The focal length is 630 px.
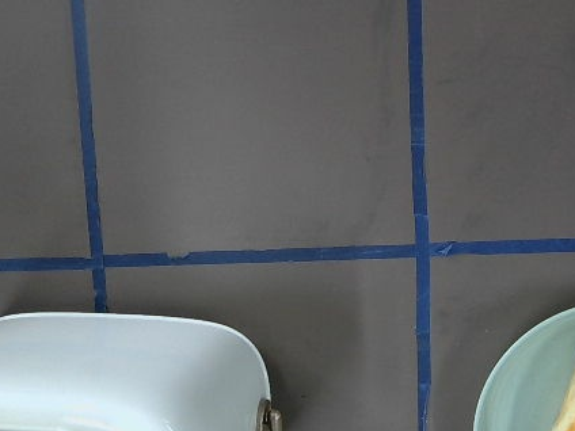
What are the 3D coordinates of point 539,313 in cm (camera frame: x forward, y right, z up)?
(44.1, 18.4, -7.2)

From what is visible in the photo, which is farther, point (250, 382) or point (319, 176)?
point (319, 176)

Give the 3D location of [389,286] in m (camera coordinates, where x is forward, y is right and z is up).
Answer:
(0.458, 0.076, -0.053)

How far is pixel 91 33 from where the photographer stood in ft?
1.559

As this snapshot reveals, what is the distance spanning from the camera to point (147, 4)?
46.6 cm

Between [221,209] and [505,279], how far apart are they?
8.46 inches

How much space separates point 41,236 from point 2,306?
0.217ft

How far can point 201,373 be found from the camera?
1.225 ft

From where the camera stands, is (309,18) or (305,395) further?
(305,395)

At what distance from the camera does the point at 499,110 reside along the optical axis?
0.432 m

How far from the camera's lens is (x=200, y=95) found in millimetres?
467

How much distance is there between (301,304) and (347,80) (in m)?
0.168

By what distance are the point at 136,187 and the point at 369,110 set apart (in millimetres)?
183

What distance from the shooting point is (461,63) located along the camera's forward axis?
0.433 m

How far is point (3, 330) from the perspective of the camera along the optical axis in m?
0.464

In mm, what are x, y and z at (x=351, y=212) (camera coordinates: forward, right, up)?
(457, 47, 3)

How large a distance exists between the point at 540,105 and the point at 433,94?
0.075 metres

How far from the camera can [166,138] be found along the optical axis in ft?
1.557

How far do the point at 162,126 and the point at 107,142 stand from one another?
0.142 feet

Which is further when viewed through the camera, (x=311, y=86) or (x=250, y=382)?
(x=311, y=86)

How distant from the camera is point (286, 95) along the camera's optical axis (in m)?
0.456
